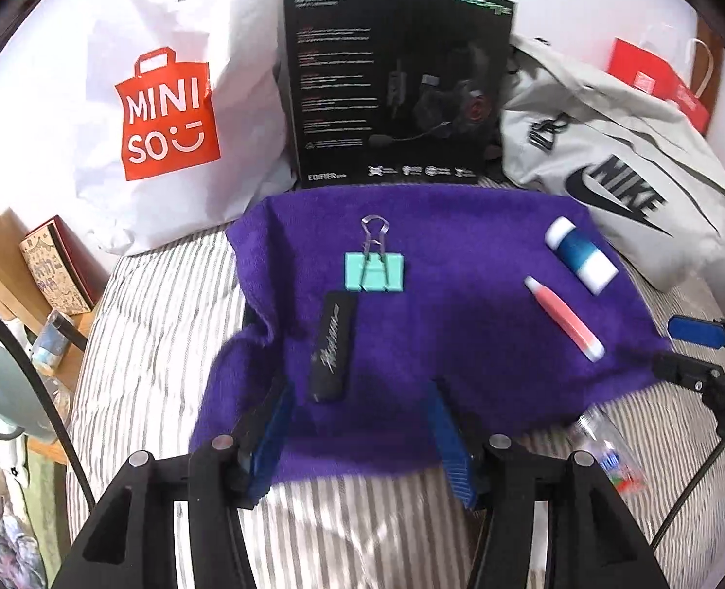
[INFO] black flat bar pixel: (332, 347)
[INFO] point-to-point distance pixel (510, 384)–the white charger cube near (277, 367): white charger cube not found
[INFO] blue-and-white bottle in view: yes
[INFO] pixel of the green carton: no green carton visible
[INFO] pixel (142, 353) camera depth: 193 millimeters
[INFO] purple towel pixel: (463, 320)
[INFO] pixel (415, 391) camera depth: 176 millimeters
